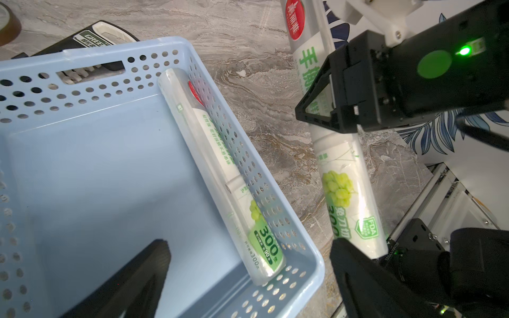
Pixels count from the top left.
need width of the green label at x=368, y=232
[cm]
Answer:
Looks like 2.2 cm.
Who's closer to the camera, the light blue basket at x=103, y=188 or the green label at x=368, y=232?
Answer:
The green label is nearer the lens.
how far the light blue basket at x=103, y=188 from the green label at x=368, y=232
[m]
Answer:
Straight line: 0.307 m.
